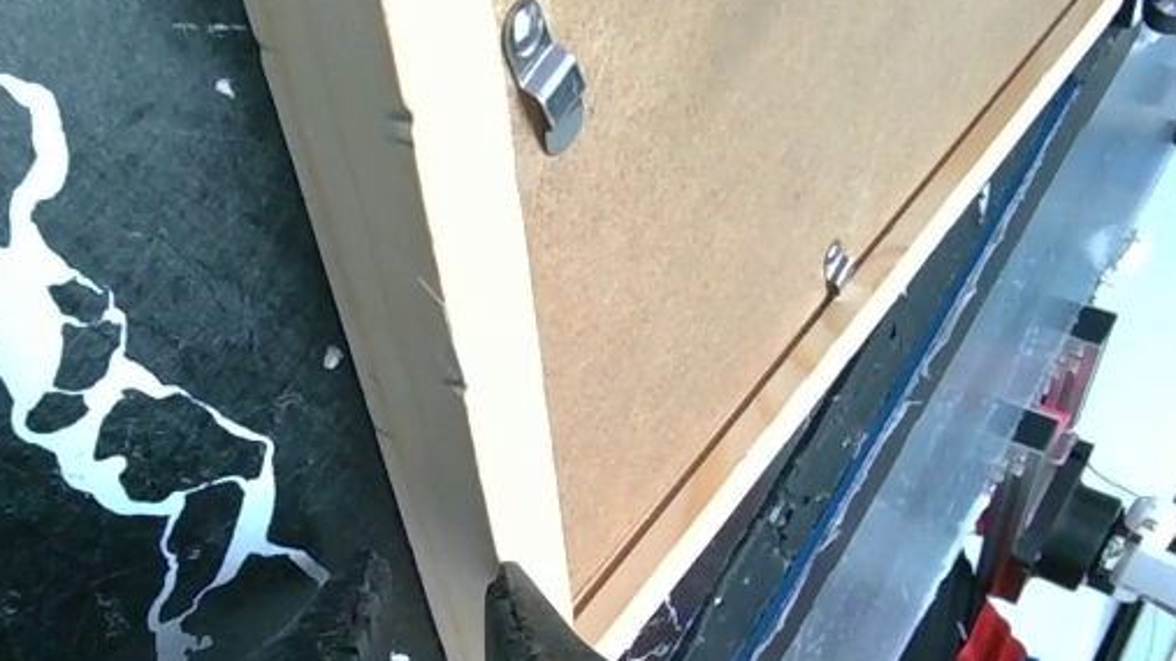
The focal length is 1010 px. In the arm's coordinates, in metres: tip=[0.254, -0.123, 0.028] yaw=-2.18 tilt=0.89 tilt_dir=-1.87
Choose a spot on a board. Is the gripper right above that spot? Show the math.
Board: pixel (824, 40)
Spot straight below the gripper: (372, 540)
Error right in the image ≈ 0.121 m
Error up in the image ≈ 0.054 m
Image right, in the arm's axes = (cos(yaw), sin(yaw)) = (cos(-2.18), sin(-2.18)) = (-0.572, -0.820)
Image up, in the arm's axes = (-sin(yaw), cos(yaw)) = (0.820, -0.572)
Move = error right × image right + error up × image up = 0.121 × (-0.572, -0.820) + 0.054 × (0.820, -0.572) = (-0.025, -0.130) m
Goal = tip + move = (0.254, -0.123) + (-0.025, -0.130) = (0.229, -0.253) m
Distance to move = √((-0.025)² + (-0.130)²) = 0.132 m
Lined up (within 0.02 m)? 0.132 ≥ 0.02, so no
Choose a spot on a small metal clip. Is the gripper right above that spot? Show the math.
Small metal clip: pixel (550, 82)
Spot straight below the gripper: (372, 540)
Error right in the image ≈ 0.025 m
Error up in the image ≈ 0.066 m
Image right, in the arm's axes = (cos(yaw), sin(yaw)) = (cos(-2.18), sin(-2.18)) = (-0.572, -0.820)
Image up, in the arm's axes = (-sin(yaw), cos(yaw)) = (0.820, -0.572)
Move = error right × image right + error up × image up = 0.025 × (-0.572, -0.820) + 0.066 × (0.820, -0.572) = (0.040, -0.058) m
Goal = tip + move = (0.254, -0.123) + (0.040, -0.058) = (0.294, -0.181) m
Distance to move = √(0.040² + (-0.058)²) = 0.070 m
Lined up (within 0.02 m)? 0.070 ≥ 0.02, so no
